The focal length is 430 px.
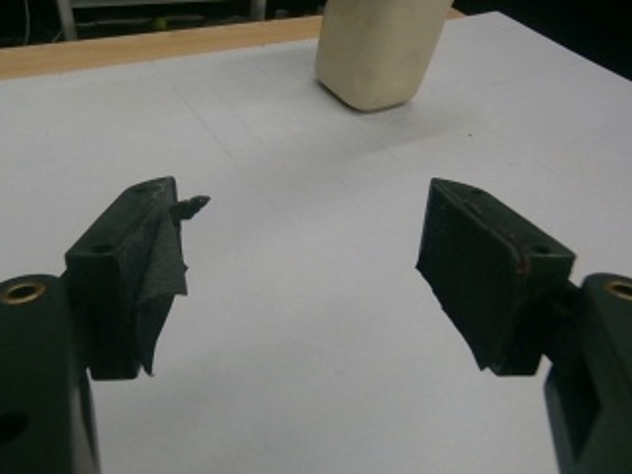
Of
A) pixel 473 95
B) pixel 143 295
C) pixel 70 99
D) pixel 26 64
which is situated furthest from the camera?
pixel 473 95

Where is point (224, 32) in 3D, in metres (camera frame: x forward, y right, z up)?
(0.497, -0.109, 0.241)

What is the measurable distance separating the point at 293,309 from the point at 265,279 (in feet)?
0.080

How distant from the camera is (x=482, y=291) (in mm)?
90

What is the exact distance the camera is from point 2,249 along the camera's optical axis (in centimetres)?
22.0

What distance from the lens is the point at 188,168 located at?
0.965 feet

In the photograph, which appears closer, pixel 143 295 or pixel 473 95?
pixel 143 295

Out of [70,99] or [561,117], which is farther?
[561,117]

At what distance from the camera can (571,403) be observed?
73mm

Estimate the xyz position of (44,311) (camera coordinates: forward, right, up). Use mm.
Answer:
(65, -43, -12)

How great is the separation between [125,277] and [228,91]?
33.1 cm

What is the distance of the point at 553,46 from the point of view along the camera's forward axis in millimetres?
599

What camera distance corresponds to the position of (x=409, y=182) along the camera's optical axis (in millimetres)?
332

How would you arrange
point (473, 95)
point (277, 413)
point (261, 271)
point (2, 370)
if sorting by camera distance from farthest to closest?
point (473, 95), point (261, 271), point (277, 413), point (2, 370)

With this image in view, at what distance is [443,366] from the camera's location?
228 mm

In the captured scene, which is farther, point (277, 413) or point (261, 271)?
point (261, 271)

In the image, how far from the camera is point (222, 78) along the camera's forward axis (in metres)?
0.388

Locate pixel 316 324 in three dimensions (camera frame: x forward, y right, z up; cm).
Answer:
(23.0, 0.0, -4.7)

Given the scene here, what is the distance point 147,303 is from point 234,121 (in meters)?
0.284

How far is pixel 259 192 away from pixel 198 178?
0.143 feet

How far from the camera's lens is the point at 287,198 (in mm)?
293

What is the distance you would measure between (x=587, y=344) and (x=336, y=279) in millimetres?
186
